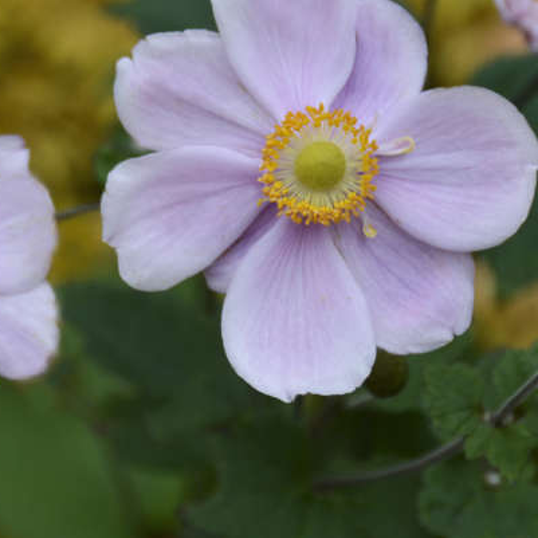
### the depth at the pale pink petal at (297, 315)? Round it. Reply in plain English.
The camera is 26cm from the pale pink petal at (297, 315).

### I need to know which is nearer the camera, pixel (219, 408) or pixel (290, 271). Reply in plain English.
Closer: pixel (290, 271)

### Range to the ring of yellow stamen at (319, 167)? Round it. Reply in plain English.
The ring of yellow stamen at (319, 167) sits about 26cm away.

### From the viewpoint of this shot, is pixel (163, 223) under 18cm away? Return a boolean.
false

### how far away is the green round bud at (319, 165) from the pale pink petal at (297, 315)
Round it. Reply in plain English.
They're about 2cm apart.

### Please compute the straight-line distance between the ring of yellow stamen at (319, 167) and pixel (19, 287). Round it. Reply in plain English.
5cm or so.

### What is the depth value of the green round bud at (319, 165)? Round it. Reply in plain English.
That's 26cm.

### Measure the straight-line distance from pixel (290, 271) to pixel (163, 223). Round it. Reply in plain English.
My estimate is 2cm.

